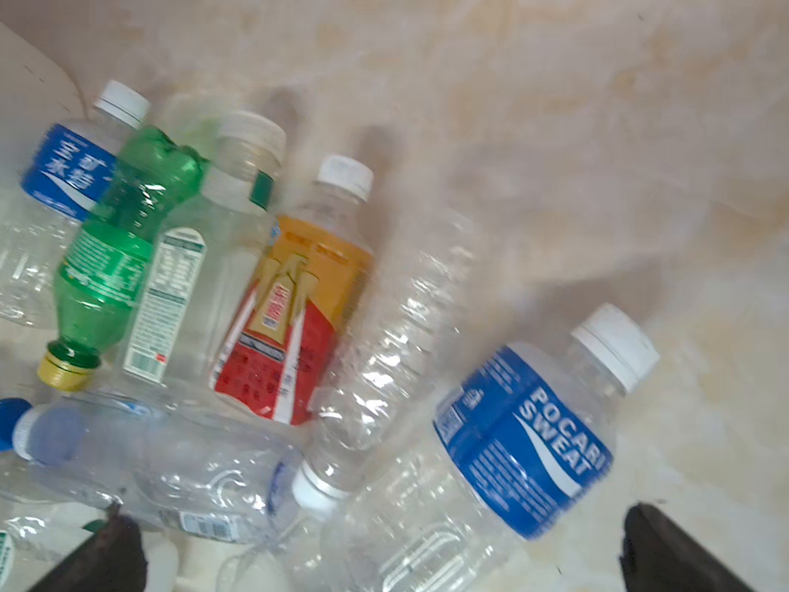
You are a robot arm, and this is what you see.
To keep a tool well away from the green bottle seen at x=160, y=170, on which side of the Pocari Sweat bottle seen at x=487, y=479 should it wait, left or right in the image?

right

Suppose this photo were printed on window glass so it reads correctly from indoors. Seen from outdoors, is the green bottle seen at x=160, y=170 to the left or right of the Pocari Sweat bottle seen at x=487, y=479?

right

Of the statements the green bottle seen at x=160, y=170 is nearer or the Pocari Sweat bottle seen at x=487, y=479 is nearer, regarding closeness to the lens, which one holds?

the Pocari Sweat bottle is nearer

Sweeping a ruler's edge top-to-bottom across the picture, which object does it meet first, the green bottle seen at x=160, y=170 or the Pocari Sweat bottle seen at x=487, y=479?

the green bottle

